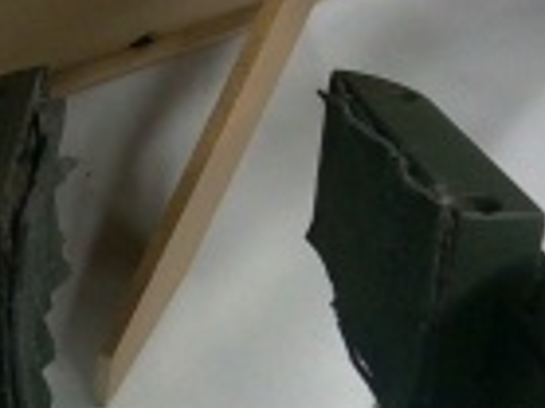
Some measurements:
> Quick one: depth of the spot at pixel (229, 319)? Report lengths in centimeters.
16.7 centimeters
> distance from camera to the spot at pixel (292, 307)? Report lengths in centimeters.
17.3 centimeters
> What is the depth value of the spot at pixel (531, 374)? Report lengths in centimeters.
8.2 centimeters
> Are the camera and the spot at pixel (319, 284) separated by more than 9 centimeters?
Yes
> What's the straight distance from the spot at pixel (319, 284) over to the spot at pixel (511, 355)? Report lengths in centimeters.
9.4 centimeters
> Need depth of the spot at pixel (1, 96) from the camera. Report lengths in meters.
0.090 meters
